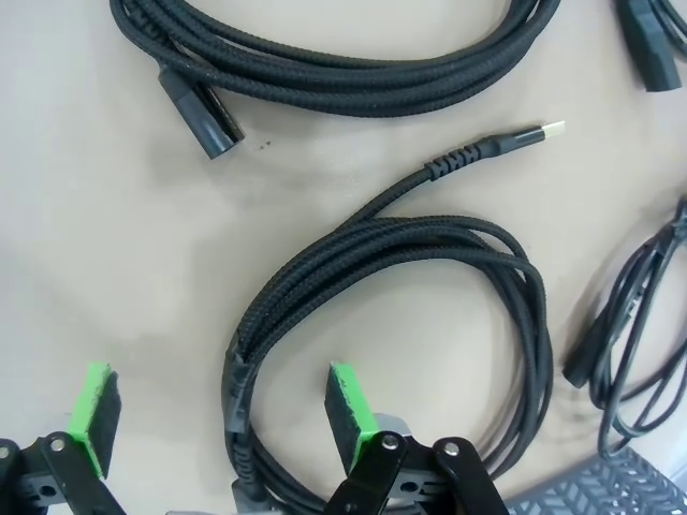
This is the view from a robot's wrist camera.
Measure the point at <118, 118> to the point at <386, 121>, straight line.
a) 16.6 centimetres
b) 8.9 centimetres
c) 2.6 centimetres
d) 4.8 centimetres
b
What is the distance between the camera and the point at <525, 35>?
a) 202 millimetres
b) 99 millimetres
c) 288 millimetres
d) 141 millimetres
b
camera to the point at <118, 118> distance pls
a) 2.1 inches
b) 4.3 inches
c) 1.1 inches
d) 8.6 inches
b
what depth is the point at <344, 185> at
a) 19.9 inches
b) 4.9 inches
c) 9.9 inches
b
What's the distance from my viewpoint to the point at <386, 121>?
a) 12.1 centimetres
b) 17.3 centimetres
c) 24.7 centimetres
a
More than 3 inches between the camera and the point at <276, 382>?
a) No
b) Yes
b
